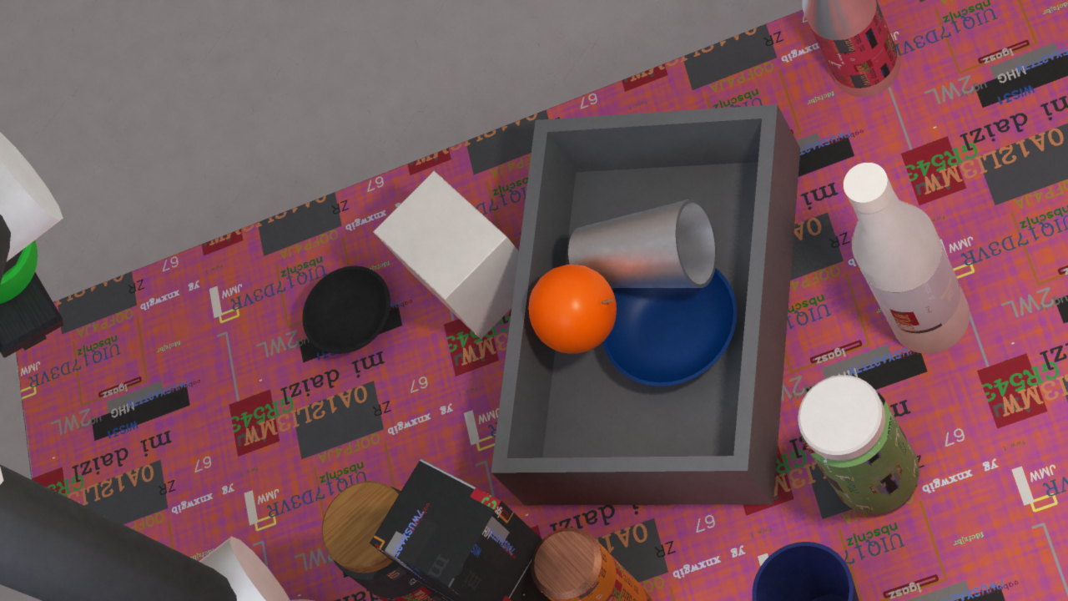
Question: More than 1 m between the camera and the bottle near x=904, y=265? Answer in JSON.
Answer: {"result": true}

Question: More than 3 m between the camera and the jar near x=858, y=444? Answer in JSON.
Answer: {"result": false}

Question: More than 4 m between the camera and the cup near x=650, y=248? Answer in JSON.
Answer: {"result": false}

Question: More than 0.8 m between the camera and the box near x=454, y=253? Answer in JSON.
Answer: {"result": true}

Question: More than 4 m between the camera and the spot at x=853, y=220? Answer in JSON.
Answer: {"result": false}

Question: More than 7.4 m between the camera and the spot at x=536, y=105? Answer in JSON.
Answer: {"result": false}

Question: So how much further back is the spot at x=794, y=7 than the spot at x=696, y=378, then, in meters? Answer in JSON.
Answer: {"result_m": 1.18}

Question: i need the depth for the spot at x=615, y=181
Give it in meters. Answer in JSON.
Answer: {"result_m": 1.92}

